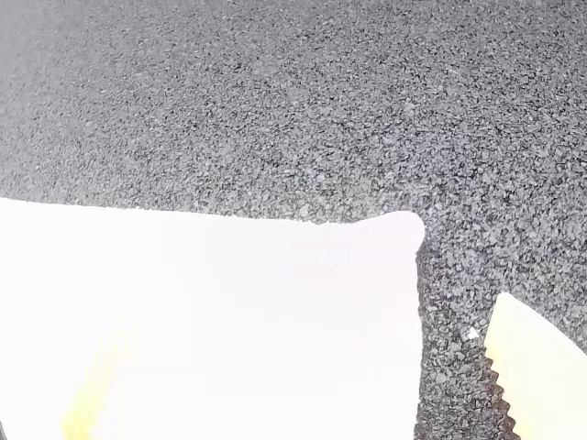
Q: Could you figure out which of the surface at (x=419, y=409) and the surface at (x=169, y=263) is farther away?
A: surface at (x=169, y=263)
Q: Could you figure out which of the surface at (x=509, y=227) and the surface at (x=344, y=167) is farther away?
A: surface at (x=344, y=167)
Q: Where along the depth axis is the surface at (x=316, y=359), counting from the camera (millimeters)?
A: 120
